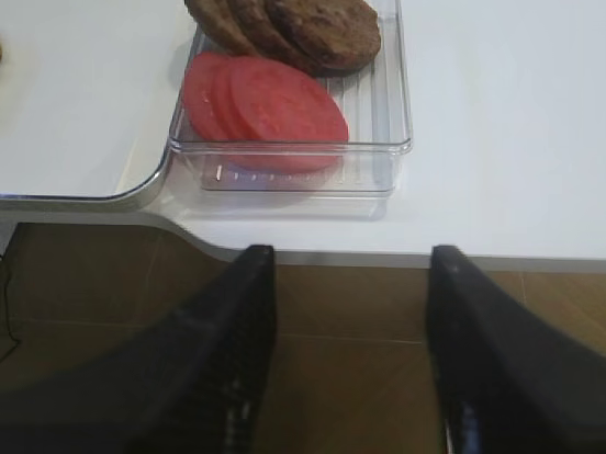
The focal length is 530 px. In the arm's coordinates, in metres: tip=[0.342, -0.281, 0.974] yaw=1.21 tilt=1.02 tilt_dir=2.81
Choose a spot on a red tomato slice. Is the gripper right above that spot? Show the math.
Red tomato slice: at (205, 64)
Going straight down, the gripper lands at: (365, 432)
Offset right in the picture ≈ -0.092 m
Offset up in the picture ≈ 0.190 m
Picture right, in the arm's axes = (cos(yaw), sin(yaw)) = (cos(1.21), sin(1.21)) = (0.353, 0.936)
Picture up, in the arm's axes = (-sin(yaw), cos(yaw)) = (-0.936, 0.353)
Move = offset right · picture right + offset up · picture up = -0.092 · (0.353, 0.936) + 0.190 · (-0.936, 0.353) = (-0.210, -0.019) m
Goal = tip + move = (0.342, -0.281) + (-0.210, -0.019) = (0.132, -0.300) m
Distance to move = √((-0.210)² + (-0.019)²) = 0.211 m
Lined up (within 0.02 m)? 0.211 ≥ 0.02, so no
